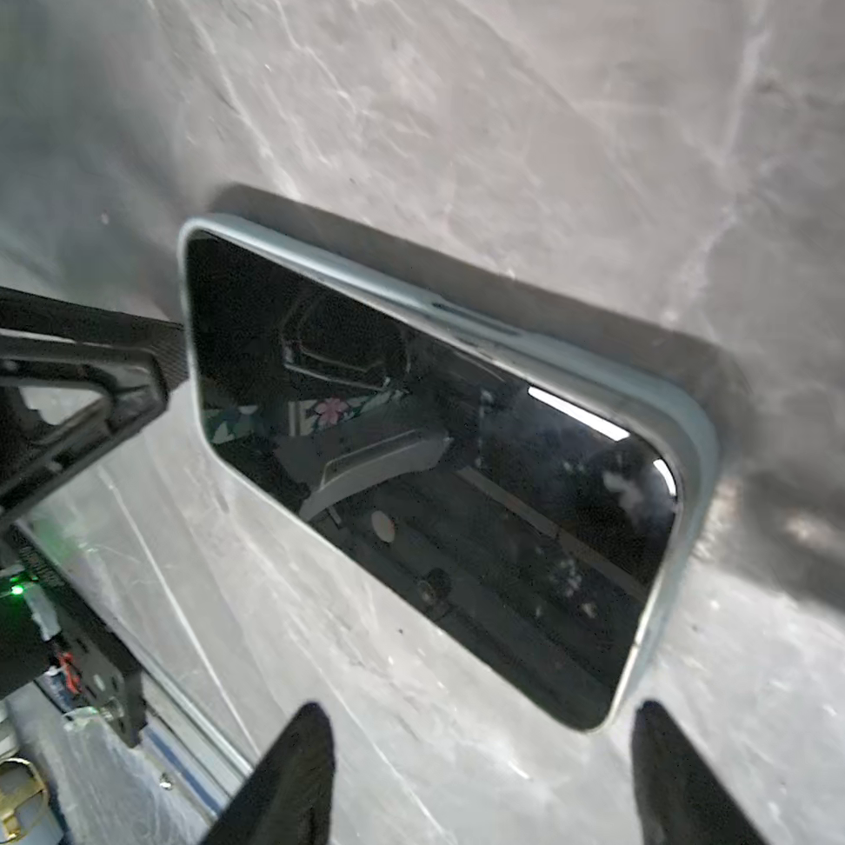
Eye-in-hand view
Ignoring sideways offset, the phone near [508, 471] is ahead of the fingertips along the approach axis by 4.3 centimetres.
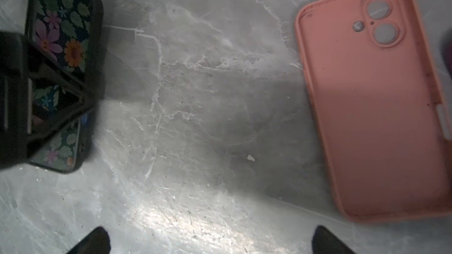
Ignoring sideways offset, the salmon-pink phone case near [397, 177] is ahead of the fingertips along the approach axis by 4.6 centimetres.
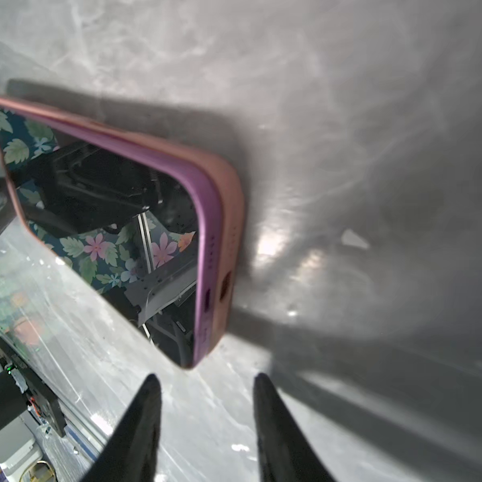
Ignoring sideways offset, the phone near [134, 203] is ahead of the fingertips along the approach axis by 2.8 centimetres.
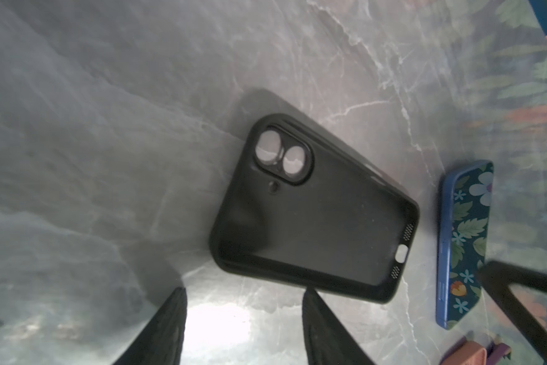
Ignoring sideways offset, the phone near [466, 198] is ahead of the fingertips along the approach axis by 9.1 centimetres.
